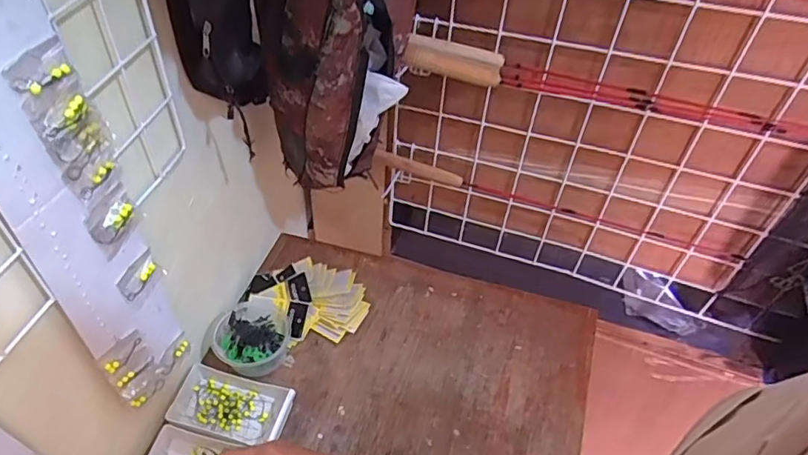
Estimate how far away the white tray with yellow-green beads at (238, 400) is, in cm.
69.5
